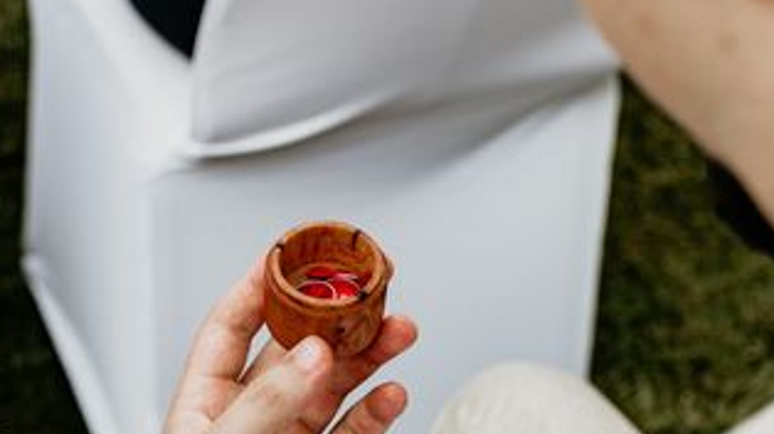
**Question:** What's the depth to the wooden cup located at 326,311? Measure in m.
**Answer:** Its depth is about 1.13 m.

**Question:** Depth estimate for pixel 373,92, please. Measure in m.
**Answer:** About 1.43 m.

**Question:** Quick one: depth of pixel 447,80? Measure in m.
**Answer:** The camera is 1.44 m from pixel 447,80.

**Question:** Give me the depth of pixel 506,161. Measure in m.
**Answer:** The camera is 1.54 m from pixel 506,161.

